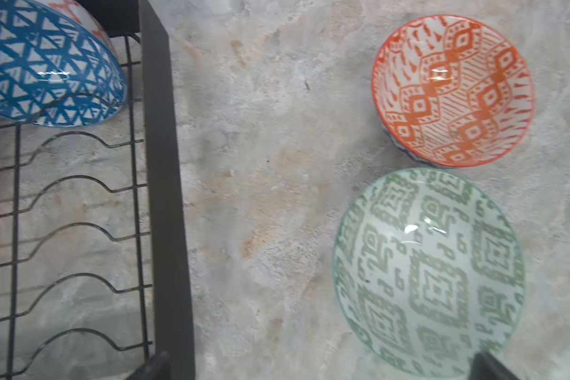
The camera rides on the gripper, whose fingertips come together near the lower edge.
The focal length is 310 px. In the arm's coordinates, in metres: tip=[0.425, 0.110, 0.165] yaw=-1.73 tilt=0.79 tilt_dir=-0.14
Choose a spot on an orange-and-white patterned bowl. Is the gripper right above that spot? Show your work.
Orange-and-white patterned bowl: pixel (453, 90)
Where the gripper would land: (321, 330)
Offset right in the image ≈ 0.116 m
Offset up in the image ≈ 0.184 m
Image right, in the arm's axes = (cos(yaw), sin(yaw)) = (cos(-1.73), sin(-1.73)) = (-0.159, -0.987)
Image up, in the arm's axes = (-sin(yaw), cos(yaw)) = (0.987, -0.159)
Move = offset right × image right + offset up × image up = 0.116 × (-0.159, -0.987) + 0.184 × (0.987, -0.159) = (0.163, -0.144) m
New position = tip + move = (0.425, 0.110) + (0.163, -0.144) = (0.588, -0.034) m
Distance to move = √(0.163² + (-0.144)²) = 0.217 m
Lined up (within 0.02 m)? 0.217 ≥ 0.02, so no
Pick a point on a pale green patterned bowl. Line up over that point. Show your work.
Pale green patterned bowl: pixel (428, 272)
Where the gripper would land: (321, 330)
Offset right in the image ≈ 0.083 m
Offset up in the image ≈ 0.039 m
Image right, in the arm's axes = (cos(yaw), sin(yaw)) = (cos(-1.73), sin(-1.73)) = (-0.159, -0.987)
Image up, in the arm's axes = (-sin(yaw), cos(yaw)) = (0.987, -0.159)
Move = offset right × image right + offset up × image up = 0.083 × (-0.159, -0.987) + 0.039 × (0.987, -0.159) = (0.025, -0.088) m
New position = tip + move = (0.425, 0.110) + (0.025, -0.088) = (0.450, 0.022) m
Distance to move = √(0.025² + (-0.088)²) = 0.091 m
Lined up to begin with (within 0.02 m)? 0.091 ≥ 0.02, so no
